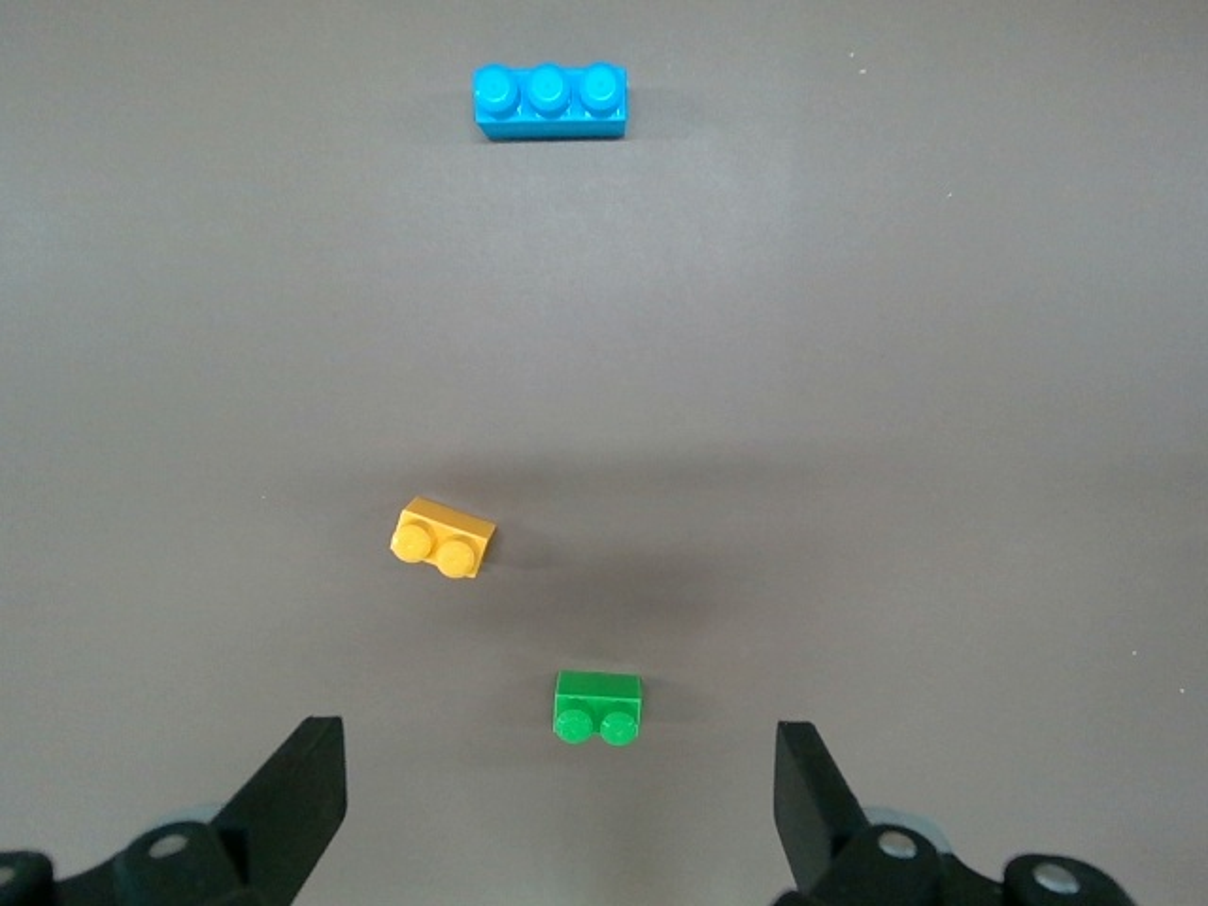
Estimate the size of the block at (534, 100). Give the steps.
Real size ≈ 9.1 cm
Edge pixels: (474, 100), (625, 100)
Size in pixels = 625 − 474 = 151 px
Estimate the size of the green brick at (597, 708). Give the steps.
Real size ≈ 6.1 cm
Edge pixels: (556, 706), (640, 711)
Size in pixels = √((640 − 556)² + (711 − 706)²) = 84 px
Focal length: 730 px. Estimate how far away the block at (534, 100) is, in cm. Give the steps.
Depth = focal length × real size ÷ size in pixels = 730 × 9.1 ÷ 151 = 44.0 cm
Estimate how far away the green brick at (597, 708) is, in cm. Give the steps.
Depth = focal length × real size ÷ size in pixels = 730 × 6.1 ÷ 84 = 53.0 cm
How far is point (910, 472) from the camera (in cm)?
53.6
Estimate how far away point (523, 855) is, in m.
0.597
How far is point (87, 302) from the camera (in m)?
0.504
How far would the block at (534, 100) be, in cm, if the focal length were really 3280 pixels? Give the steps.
Depth = focal length × real size ÷ size in pixels = 3280 × 9.1 ÷ 151 = 197.7 cm
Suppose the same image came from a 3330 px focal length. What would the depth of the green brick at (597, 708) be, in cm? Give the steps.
Depth = focal length × real size ÷ size in pixels = 3330 × 6.1 ÷ 84 = 241.8 cm
